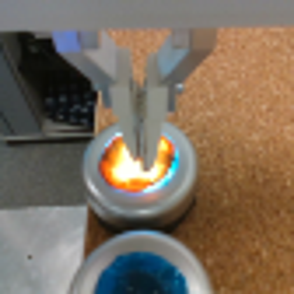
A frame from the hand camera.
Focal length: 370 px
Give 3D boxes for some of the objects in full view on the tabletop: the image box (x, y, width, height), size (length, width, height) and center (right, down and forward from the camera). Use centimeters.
- silver round container: [84, 122, 112, 106], [6.2, 5.8, 4.0], [-0.2, 2.2, 21.9] cm

